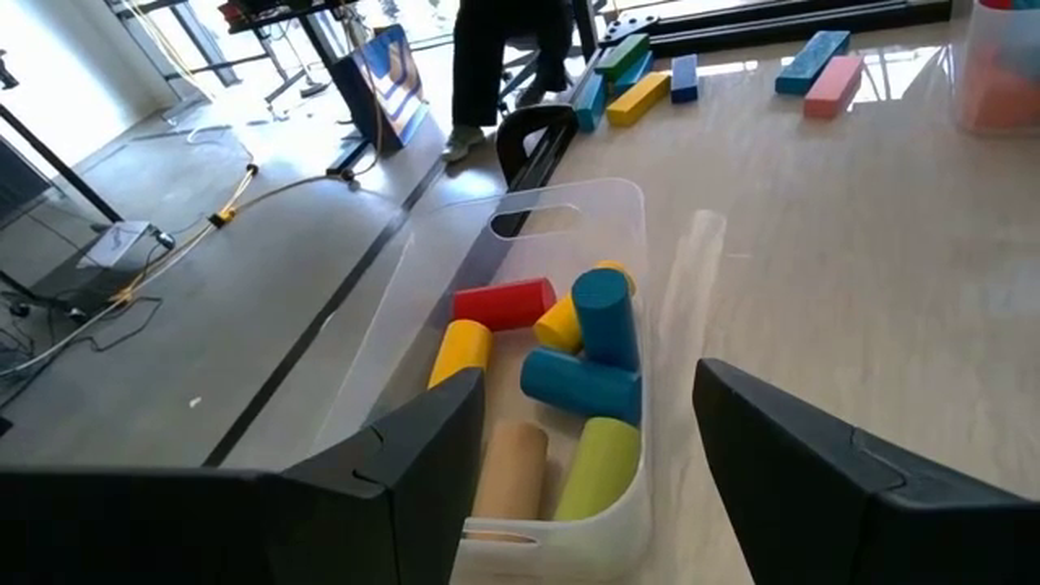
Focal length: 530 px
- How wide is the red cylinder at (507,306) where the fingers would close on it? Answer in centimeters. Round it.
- Roughly 3cm
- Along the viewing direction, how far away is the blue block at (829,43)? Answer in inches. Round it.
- Roughly 18in
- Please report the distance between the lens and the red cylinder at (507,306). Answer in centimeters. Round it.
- Roughly 33cm
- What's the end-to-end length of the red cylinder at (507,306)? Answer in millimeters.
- Roughly 66mm
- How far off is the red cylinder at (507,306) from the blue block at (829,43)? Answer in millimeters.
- Roughly 394mm
